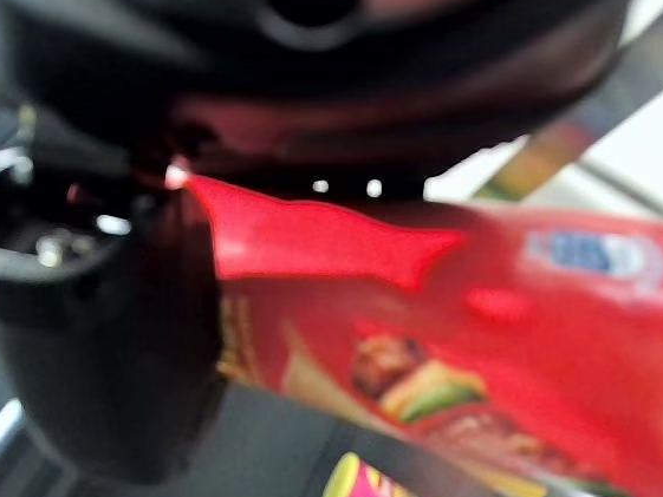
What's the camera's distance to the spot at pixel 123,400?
The spot at pixel 123,400 appears at a camera distance of 6.9 cm.
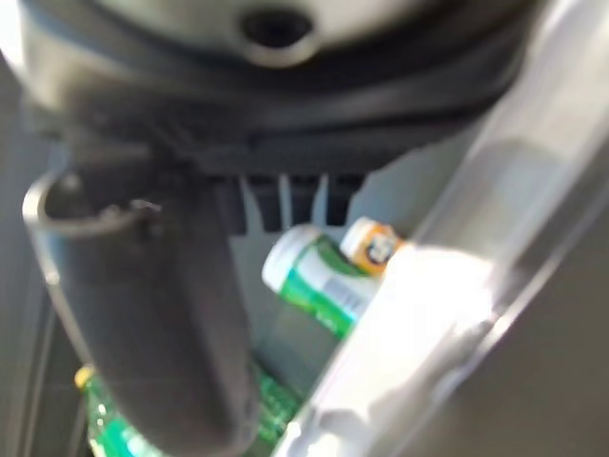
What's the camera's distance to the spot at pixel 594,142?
The spot at pixel 594,142 appears at a camera distance of 7.5 cm.
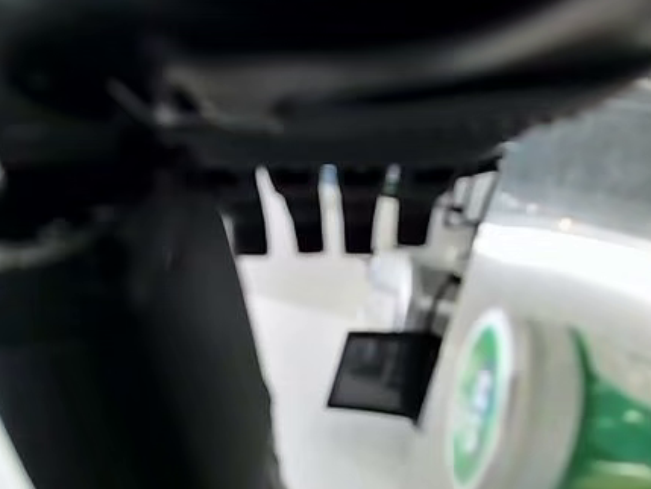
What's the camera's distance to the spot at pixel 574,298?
The spot at pixel 574,298 appears at a camera distance of 33.2 cm.
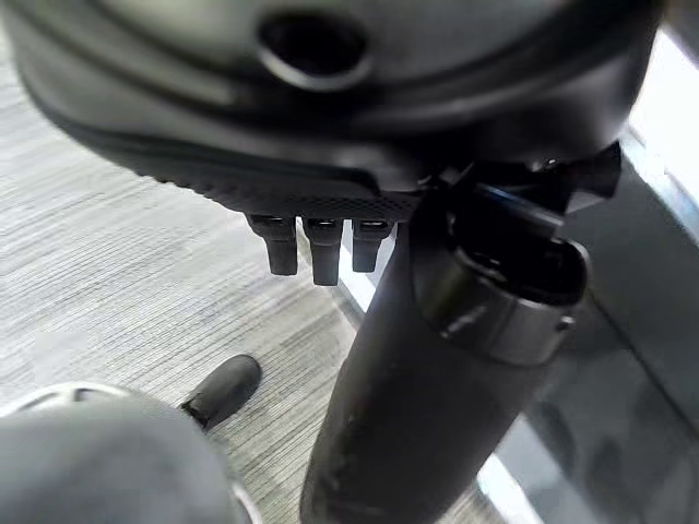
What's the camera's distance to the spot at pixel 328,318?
The spot at pixel 328,318 appears at a camera distance of 60.8 cm.
